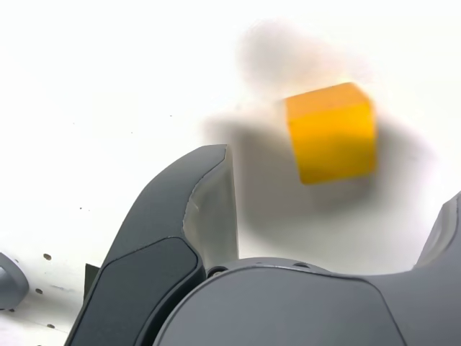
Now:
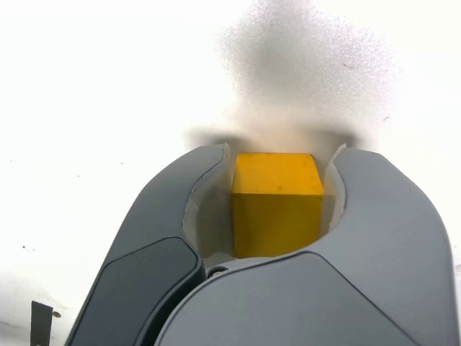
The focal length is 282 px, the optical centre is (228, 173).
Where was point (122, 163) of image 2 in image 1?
[172, 115]
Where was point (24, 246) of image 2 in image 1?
[80, 207]
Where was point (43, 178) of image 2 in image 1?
[101, 137]
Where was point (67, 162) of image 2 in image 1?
[122, 119]
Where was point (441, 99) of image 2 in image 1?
out of view
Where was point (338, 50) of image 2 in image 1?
out of view
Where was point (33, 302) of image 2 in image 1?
[87, 265]
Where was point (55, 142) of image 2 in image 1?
[113, 100]
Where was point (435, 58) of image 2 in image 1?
out of view
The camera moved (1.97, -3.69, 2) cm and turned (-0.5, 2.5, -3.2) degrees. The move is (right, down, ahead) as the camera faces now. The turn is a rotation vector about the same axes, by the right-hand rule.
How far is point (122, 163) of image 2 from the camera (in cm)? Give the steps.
Match in image 1: (172, 115)
Lens distortion: small
Without the rotation = (172, 115) rotated by (0.5, -2.5, 3.2) degrees = (162, 108)
Shift in y = 108 - 163 = -55 px
Pixels from centre = 108 - 173 = -65 px
Depth = (focal length * move down - pixels from centre * move ahead) / shift = (282 * (-3.69) - (-65) * 2) / (-55) = (-1040.58 - (-130)) / (-55) = -910.58 / (-55) = 16.6 cm
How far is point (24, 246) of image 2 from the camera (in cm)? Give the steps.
Match in image 1: (80, 207)
Lens distortion: small
Without the rotation = (80, 207) rotated by (0.5, -2.5, 3.2) degrees = (62, 196)
Shift in y = 196 - 246 = -50 px
Pixels from centre = 196 - 173 = 23 px
Depth = (focal length * move down - pixels from centre * move ahead) / shift = (282 * (-3.69) - 23 * 2) / (-50) = (-1040.58 - 46) / (-50) = -1086.58 / (-50) = 21.7 cm
